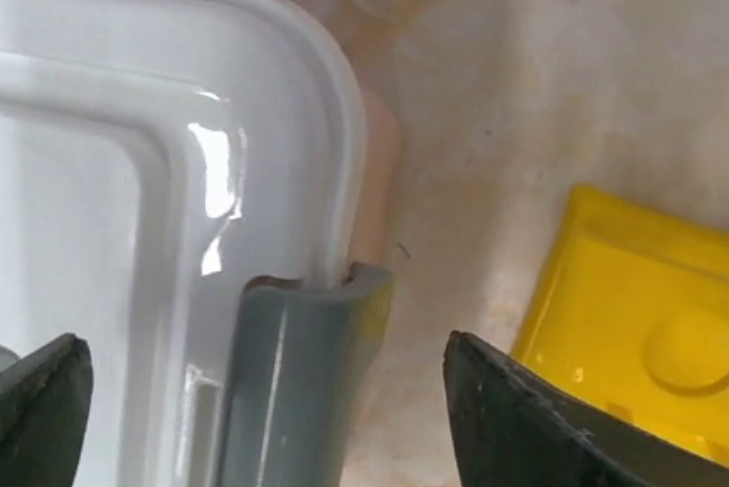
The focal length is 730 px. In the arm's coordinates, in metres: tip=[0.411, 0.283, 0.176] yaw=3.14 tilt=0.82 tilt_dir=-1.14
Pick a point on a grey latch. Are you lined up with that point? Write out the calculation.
Grey latch: at (308, 334)
Where the gripper would land if lowered straight down: (267, 347)
Error right in the image ≈ 0.012 m
Error up in the image ≈ 0.006 m
Image right, in the arm's axes = (cos(yaw), sin(yaw)) = (cos(3.14), sin(3.14)) = (-1.000, 0.002)
Image up, in the arm's axes = (-sin(yaw), cos(yaw)) = (-0.002, -1.000)
Move = error right · image right + error up · image up = 0.012 · (-1.000, 0.002) + 0.006 · (-0.002, -1.000) = (-0.012, -0.006) m
Goal = tip + move = (0.411, 0.283) + (-0.012, -0.006) = (0.399, 0.277) m
Distance to move = √((-0.012)² + (-0.006)²) = 0.013 m
Lined up (within 0.02 m)? 0.013 < 0.02, so yes
